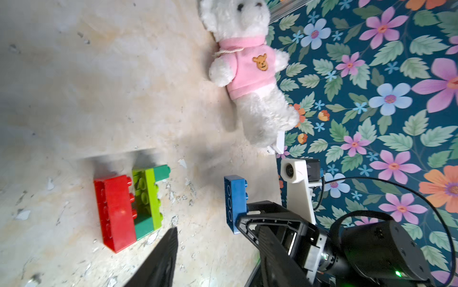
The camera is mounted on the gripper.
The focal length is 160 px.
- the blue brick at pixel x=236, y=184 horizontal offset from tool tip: Right by 1.8 cm
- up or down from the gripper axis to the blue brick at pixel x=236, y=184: Down
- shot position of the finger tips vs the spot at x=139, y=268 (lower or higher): Higher
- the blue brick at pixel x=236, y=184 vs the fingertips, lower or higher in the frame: Higher
